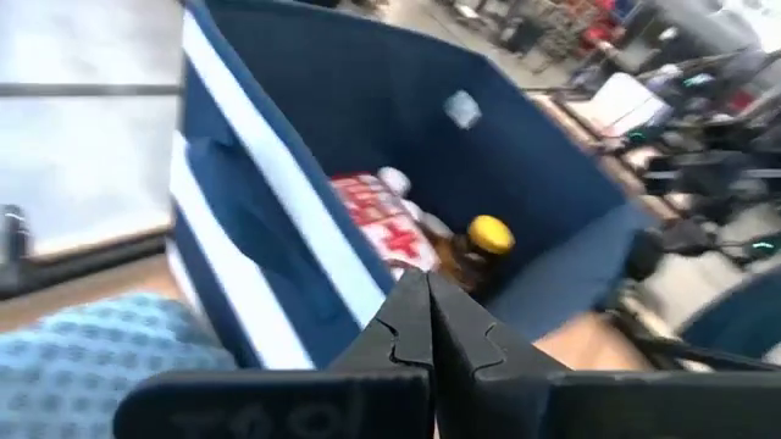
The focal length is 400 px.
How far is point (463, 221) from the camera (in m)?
0.559
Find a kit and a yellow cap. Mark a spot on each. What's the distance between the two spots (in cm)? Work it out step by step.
Kit: at (380, 218), depth ≈ 46.3 cm
Yellow cap: at (491, 232), depth ≈ 46.7 cm
Gap across the image ≈ 13.2 cm
Depth gap = 46.7 − 46.3 = 0.4 cm
Straight-line distance = √(gap across the image² + depth gap²) = √(13.2² + 0.4²) = 13.2 cm
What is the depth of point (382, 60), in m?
0.423
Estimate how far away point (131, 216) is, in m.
1.288
